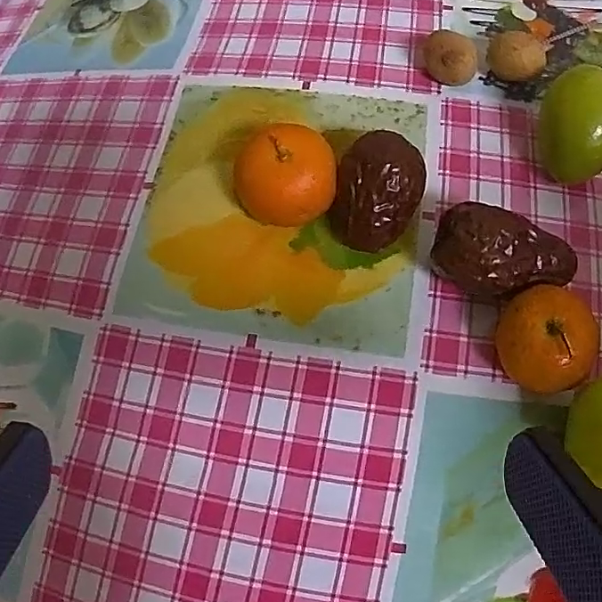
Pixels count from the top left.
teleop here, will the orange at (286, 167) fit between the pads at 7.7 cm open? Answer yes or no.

Yes.

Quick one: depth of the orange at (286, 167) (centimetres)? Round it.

19 cm.

